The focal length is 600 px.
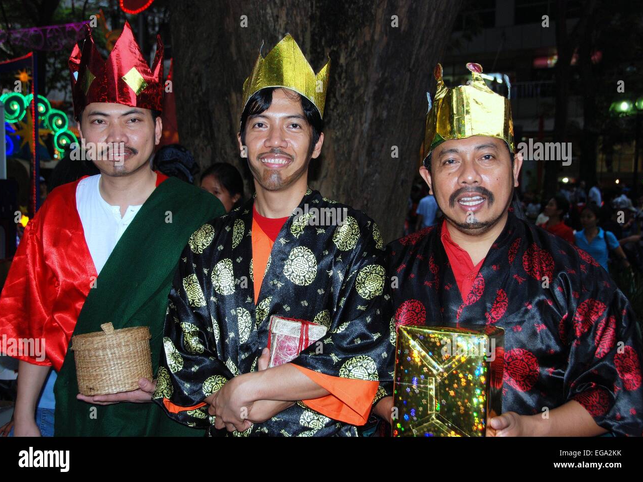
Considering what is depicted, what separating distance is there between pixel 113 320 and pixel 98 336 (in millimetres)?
212

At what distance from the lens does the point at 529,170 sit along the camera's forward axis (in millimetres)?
26961

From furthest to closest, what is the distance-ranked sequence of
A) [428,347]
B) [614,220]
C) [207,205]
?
[614,220], [207,205], [428,347]

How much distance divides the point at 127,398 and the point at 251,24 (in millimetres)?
2236

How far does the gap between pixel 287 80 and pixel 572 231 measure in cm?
570

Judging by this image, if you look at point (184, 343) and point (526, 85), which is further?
point (526, 85)

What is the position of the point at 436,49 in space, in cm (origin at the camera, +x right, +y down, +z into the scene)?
(70, -116, 367)

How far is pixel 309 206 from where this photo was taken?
7.45 ft

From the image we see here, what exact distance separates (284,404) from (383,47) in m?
2.22

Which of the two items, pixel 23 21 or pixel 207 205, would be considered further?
pixel 23 21

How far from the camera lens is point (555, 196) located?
24.9ft

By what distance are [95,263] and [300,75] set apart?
3.67 feet

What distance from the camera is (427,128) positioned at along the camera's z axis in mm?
2392

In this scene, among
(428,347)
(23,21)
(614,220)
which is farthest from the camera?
(23,21)

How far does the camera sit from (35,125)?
7.27 meters

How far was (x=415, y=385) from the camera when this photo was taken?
1.84 meters

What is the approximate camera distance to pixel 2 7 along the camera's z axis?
1738cm

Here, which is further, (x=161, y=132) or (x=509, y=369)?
(x=161, y=132)

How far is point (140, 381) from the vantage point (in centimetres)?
222

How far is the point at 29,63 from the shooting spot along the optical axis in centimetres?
767

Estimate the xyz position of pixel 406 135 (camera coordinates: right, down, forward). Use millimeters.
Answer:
(523, -651, 3740)

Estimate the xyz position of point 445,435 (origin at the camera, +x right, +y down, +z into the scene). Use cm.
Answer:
(37, 58, 180)
